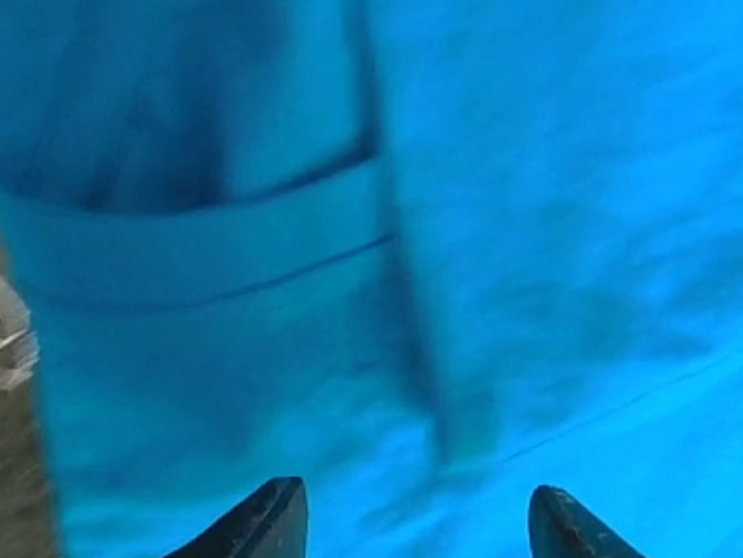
How far does the sleeve hem at (207, 255) sit from the gripper fingertips?
Options: 3.3 cm | 9.0 cm | 2.0 cm | 5.5 cm
5.5 cm
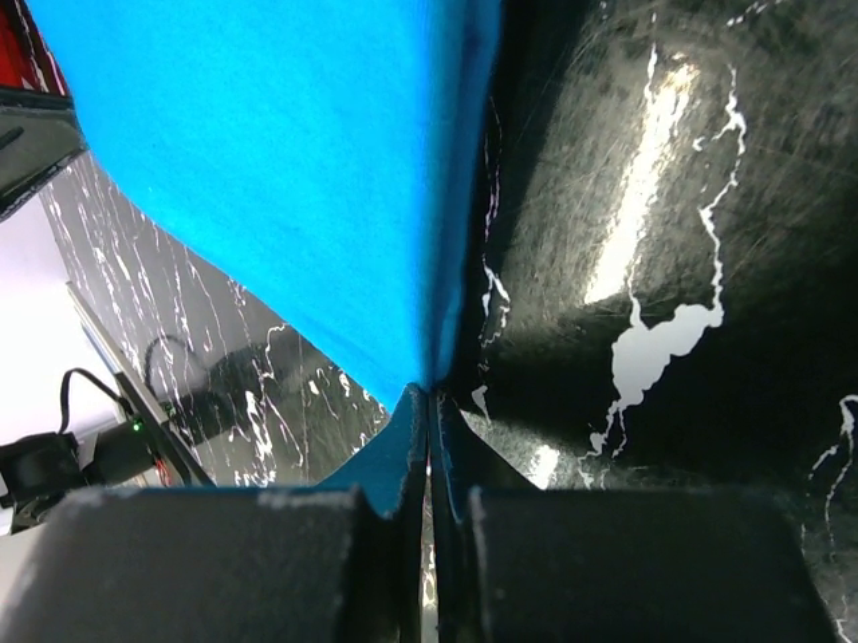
How far does the blue cloth at (280, 173) sit from the gripper fingertips?
Options: 17.6 cm | 26.8 cm | 7.5 cm | 11.5 cm
7.5 cm
